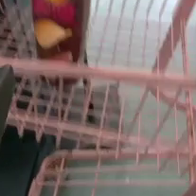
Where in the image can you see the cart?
[91, 71]

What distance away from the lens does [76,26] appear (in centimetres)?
33.1

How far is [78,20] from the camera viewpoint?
1.067 ft

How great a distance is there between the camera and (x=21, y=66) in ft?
0.830

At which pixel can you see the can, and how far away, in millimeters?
(58,1), 310 millimeters

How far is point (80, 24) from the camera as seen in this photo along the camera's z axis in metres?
0.333

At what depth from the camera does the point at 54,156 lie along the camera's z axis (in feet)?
2.678

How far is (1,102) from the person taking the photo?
0.356 ft
